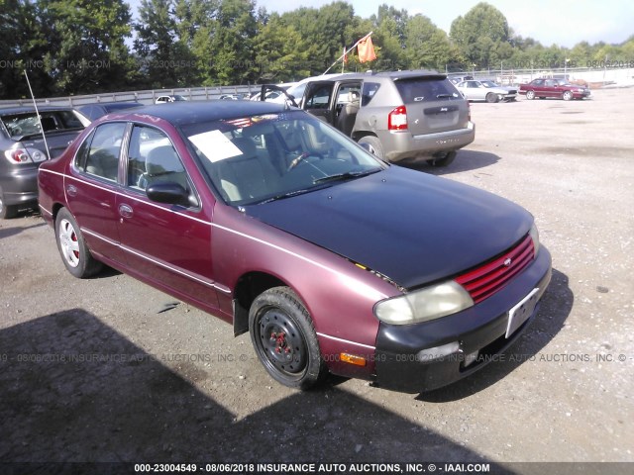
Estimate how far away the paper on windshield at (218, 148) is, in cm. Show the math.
Edges: (188, 137), (243, 152)
Actual span ~ 39.9 cm
Span in pixels = sqrt((243 - 188)**2 + (152 - 137)**2) = 57 px
Focal length ~ 510 px
Distance from the camera = focal length * actual span / span in pixels = 510 * 39.9 / 57 = 357.0 cm
